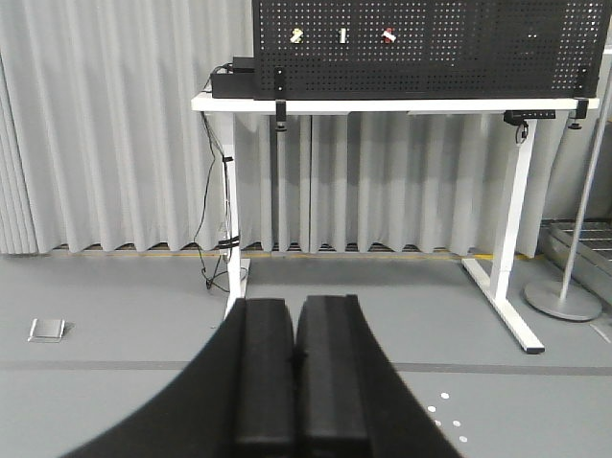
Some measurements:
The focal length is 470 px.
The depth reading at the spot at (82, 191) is 219 cm.
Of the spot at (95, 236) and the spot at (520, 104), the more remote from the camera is the spot at (95, 236).
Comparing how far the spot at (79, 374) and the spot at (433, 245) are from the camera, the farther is the spot at (433, 245).
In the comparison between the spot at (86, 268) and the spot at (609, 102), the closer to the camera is the spot at (609, 102).
